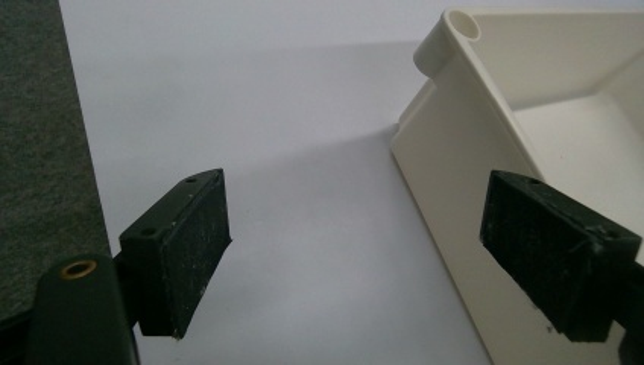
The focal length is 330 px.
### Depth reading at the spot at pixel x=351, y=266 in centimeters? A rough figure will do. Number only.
17

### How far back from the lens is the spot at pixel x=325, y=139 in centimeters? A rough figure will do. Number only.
20

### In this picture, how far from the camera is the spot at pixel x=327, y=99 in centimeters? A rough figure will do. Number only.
21

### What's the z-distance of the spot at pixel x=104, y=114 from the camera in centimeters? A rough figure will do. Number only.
16

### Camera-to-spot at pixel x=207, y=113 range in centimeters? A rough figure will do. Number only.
18

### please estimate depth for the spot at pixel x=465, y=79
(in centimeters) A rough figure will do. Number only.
14

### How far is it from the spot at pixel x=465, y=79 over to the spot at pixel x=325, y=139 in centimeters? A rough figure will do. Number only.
8

